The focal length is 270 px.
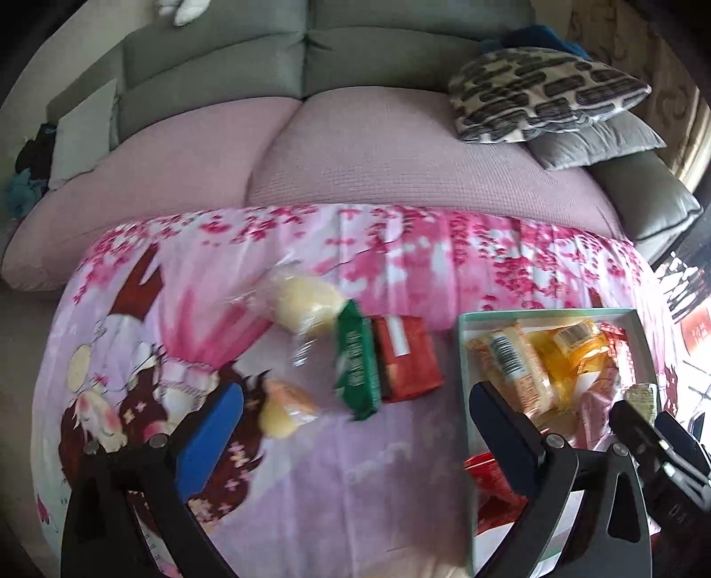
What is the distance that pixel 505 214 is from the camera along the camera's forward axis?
12.93 inches

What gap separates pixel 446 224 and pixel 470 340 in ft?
0.51

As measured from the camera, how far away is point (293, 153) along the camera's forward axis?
0.39 metres

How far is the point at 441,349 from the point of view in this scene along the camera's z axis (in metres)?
0.23

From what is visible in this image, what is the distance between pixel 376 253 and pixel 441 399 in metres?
0.16

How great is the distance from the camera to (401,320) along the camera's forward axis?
0.21m

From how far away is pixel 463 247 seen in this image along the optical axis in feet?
0.93

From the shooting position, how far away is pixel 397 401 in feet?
0.65

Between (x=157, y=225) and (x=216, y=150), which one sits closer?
(x=157, y=225)

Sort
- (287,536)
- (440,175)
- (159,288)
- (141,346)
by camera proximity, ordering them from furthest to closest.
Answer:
(440,175), (159,288), (141,346), (287,536)

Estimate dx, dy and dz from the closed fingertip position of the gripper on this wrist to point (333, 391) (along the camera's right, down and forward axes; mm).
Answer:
(-17, 34, 81)

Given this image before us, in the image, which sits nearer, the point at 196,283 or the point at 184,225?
the point at 196,283

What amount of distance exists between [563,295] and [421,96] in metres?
0.57

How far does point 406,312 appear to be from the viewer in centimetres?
24.5

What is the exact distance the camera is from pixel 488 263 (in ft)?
0.90

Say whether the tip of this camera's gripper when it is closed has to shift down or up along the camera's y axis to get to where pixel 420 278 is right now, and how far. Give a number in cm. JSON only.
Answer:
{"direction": "up", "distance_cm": 6.2}

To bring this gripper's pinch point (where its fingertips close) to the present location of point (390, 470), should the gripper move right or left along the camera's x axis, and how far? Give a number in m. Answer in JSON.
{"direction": "right", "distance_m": 0.028}

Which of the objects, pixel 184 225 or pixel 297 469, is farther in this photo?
pixel 184 225

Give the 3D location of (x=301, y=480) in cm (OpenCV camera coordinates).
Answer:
(-4.0, 13.4, 17.6)

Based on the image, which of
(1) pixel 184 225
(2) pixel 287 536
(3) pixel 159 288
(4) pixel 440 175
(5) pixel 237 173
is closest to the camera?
(2) pixel 287 536

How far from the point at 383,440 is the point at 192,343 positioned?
19.3 centimetres

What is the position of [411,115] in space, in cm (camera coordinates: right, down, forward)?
(11.1, -37.3, 43.1)

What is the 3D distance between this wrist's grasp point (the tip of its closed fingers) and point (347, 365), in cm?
5.4

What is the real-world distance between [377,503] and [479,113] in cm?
55.4

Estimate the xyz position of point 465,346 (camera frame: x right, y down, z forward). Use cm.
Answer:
(9.2, 3.4, 21.1)

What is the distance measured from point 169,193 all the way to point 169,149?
0.21 metres

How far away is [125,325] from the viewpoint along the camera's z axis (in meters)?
0.23
